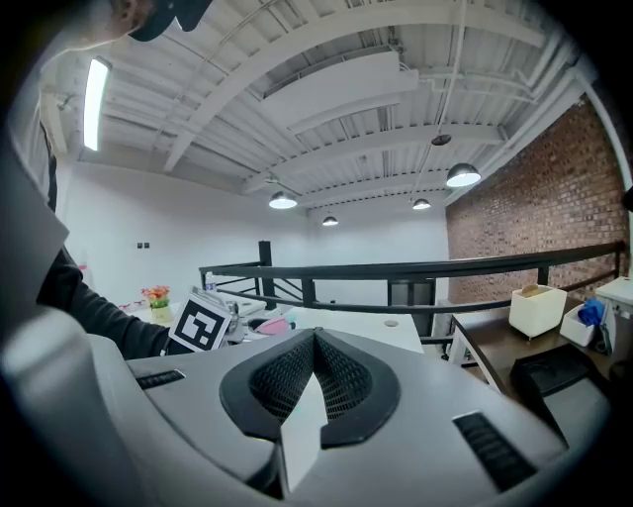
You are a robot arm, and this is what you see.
Operator: Depth estimate for the spot at pixel (308,253), please. Roughly is fine.
Robot: 591 centimetres
Operator: Estimate the distance between the camera and the spot at pixel (316,354). Roughly is fine.
Robot: 10 centimetres
Operator: Depth reading at the spot at pixel (370,133)? Roughly is fine.
Robot: 217 centimetres
Operator: In terms of distance from the camera, by what margin does the spot at pixel (318,135) exceed the spot at pixel (341,354)? Roughly is fine.
Robot: 214 centimetres
Operator: Estimate, in the real 3D scene, the distance from the spot at pixel (370,133) to the spot at pixel (240,179). Roughly is fine.
Robot: 317 centimetres
Operator: What is the depth value of the spot at pixel (240,198)? Roughly is fine.
Robot: 342 centimetres
Operator: I'd like to know the distance between the spot at pixel (240,198) and the spot at pixel (308,253). Roughly is fine.
Robot: 327 centimetres
